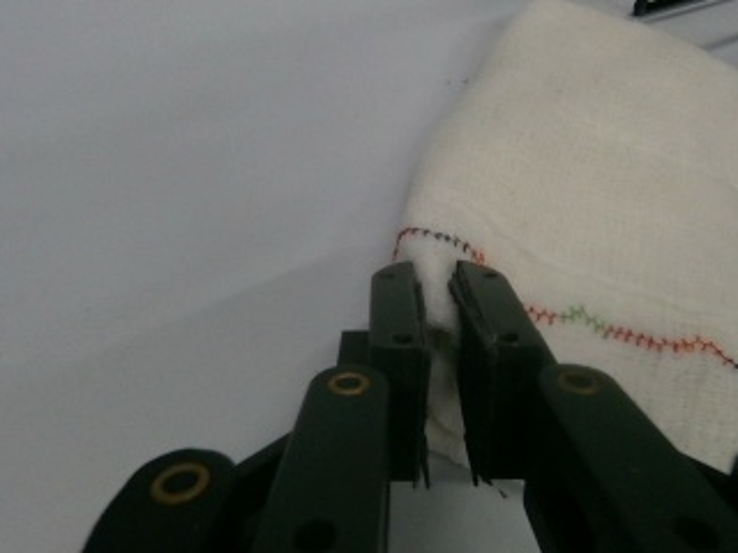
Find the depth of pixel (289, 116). 142 mm
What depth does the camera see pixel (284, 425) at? 107 mm
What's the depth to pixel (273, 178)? 133 mm
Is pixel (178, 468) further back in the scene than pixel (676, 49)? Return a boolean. false
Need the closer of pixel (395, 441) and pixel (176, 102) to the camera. pixel (395, 441)
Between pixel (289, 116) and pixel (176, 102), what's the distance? 30 mm
